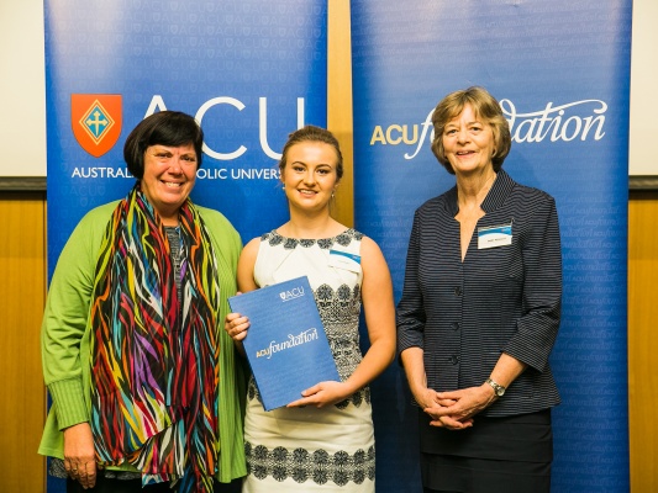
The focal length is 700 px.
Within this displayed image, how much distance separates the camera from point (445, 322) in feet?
7.00

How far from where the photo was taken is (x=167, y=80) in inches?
108

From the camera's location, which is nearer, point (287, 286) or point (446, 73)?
point (287, 286)

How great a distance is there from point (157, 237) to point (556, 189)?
1.49 meters

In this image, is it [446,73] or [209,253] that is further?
[446,73]

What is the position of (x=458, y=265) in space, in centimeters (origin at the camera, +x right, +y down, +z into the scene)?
(39, 6, 212)

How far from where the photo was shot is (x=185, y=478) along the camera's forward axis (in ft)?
7.28

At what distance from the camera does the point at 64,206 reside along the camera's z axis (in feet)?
8.92

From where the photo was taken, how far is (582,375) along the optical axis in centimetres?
266

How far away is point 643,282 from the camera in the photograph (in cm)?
333

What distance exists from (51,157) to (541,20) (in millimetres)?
1942

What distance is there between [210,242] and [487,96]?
3.30 ft

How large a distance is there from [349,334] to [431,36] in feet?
4.07

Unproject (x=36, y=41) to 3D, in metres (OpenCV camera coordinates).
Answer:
(-1.47, -1.04, 3.55)

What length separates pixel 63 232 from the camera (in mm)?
2725

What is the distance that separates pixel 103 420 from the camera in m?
2.12

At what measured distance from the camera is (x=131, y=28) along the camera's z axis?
273 cm

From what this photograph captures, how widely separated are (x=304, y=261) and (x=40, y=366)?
6.49ft

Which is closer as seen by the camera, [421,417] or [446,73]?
[421,417]

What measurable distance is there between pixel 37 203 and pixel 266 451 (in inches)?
80.1

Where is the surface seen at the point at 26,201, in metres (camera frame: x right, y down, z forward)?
(-1.53, -0.23, 3.57)
